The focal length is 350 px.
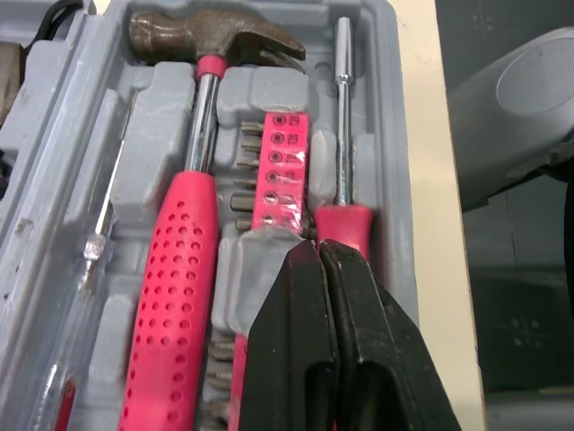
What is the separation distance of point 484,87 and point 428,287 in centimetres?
21.2

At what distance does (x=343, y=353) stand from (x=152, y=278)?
0.071 metres

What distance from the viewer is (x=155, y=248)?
0.114 m

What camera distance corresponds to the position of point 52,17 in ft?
0.486

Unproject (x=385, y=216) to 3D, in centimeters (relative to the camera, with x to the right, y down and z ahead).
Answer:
(3.2, 0.0, 11.6)

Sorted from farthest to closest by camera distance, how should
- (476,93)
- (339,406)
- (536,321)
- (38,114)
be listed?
(536,321) > (476,93) > (38,114) > (339,406)

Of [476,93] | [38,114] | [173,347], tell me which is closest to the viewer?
[173,347]

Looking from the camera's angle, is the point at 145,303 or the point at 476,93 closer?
the point at 145,303

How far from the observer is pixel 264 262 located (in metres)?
0.112

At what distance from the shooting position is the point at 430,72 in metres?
0.161

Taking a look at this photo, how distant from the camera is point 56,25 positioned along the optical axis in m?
0.149

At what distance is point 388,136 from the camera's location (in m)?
0.126

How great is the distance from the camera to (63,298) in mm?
110

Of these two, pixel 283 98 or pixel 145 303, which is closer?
pixel 145 303

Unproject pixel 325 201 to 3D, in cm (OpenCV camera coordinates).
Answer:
(1.3, -0.5, 12.2)

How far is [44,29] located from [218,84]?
0.264 ft

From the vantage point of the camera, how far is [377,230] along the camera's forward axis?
0.384ft

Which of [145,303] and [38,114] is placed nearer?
[145,303]

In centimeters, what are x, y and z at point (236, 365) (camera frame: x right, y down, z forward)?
(-1.5, 4.3, 10.2)

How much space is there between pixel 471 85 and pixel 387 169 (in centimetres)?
21.1

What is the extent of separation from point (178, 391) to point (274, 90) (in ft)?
0.347

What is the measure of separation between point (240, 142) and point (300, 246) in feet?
0.187

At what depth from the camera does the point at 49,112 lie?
13.2cm
